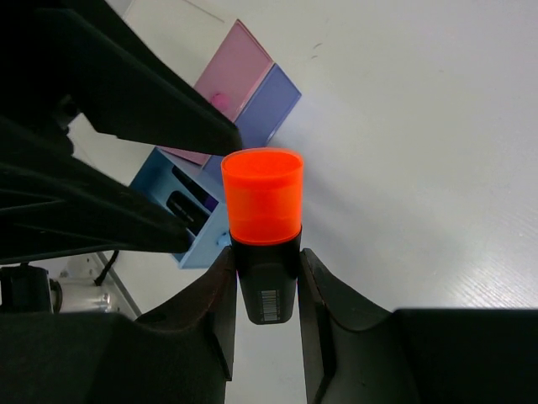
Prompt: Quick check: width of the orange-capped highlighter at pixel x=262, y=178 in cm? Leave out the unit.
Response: 2.6

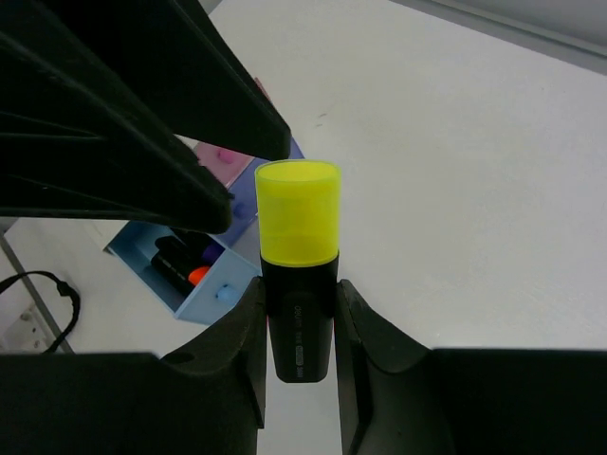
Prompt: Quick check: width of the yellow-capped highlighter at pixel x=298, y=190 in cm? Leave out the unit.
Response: 2.5

